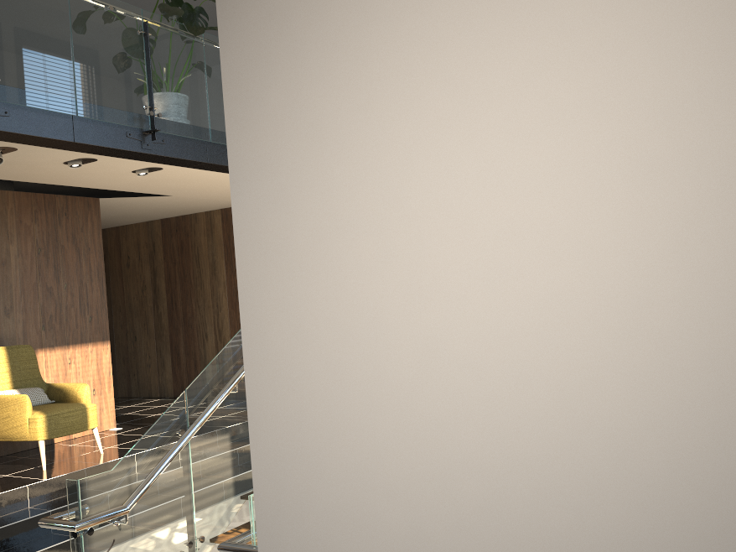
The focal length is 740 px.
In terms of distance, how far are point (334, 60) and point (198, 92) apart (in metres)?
6.63

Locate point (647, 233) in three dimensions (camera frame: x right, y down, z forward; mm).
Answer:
(179, -27, 478)

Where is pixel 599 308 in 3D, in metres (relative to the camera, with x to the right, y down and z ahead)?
(0.15, 0.02, 0.49)

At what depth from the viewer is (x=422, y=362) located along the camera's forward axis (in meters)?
0.56

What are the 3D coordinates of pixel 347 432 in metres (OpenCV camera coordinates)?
(-0.02, 0.13, 0.60)

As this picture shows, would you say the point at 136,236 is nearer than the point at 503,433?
No

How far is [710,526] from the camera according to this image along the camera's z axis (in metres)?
0.46

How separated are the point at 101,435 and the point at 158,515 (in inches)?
179

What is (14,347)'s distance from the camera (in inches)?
288

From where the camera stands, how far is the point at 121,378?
11.7 m

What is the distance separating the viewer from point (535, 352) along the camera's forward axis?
1.69 ft

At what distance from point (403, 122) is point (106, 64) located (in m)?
6.02

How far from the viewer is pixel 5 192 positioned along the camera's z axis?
7.63 meters

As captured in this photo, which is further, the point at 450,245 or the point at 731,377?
the point at 450,245

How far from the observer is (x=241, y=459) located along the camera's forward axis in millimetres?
4616

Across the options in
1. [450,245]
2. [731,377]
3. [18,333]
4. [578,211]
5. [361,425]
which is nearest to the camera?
[731,377]

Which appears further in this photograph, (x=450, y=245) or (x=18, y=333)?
(x=18, y=333)

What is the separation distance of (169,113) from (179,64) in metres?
0.51

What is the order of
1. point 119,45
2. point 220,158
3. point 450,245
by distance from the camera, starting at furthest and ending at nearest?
point 220,158
point 119,45
point 450,245

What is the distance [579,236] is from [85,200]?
872 centimetres

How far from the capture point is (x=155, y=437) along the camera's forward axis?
403cm

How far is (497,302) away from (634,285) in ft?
0.31

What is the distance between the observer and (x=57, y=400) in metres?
7.33
